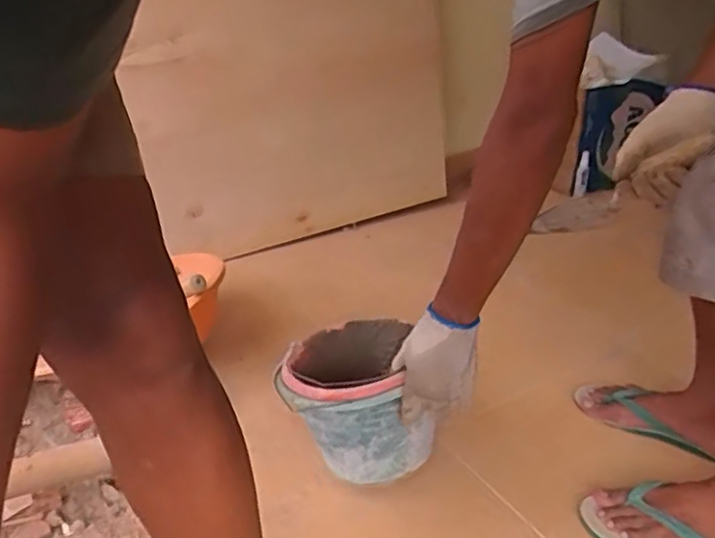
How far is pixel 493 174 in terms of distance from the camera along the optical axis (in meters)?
0.74

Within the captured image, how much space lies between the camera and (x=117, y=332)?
459 mm

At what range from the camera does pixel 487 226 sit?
754 millimetres

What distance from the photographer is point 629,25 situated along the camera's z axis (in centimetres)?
201.9

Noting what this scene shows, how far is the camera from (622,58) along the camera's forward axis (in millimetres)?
1899

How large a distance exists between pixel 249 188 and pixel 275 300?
0.34 m

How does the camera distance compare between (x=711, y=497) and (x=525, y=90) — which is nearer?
(x=525, y=90)

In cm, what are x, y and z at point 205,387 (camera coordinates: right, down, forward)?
(-12.7, 9.9, 54.8)

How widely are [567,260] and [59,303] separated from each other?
1.28 meters

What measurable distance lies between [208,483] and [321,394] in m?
0.34

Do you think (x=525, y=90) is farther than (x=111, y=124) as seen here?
Yes

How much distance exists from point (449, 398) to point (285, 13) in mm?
1166

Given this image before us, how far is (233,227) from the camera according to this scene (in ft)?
5.64

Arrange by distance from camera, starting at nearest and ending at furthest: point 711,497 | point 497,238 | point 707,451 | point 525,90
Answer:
1. point 525,90
2. point 497,238
3. point 711,497
4. point 707,451

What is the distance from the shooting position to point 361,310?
1575 millimetres

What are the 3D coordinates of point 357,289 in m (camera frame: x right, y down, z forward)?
(0.001, 0.051, 1.631)

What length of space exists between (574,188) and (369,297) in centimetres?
77.1

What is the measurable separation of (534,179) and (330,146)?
1.17m

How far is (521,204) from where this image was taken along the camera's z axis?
2.413 feet

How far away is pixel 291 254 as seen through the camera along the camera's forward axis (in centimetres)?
169.7

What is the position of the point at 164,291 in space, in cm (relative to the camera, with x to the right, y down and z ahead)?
(-14.2, 1.7, 48.2)

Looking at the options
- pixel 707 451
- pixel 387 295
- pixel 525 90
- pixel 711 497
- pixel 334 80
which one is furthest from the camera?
pixel 334 80

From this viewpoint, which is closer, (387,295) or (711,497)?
(711,497)
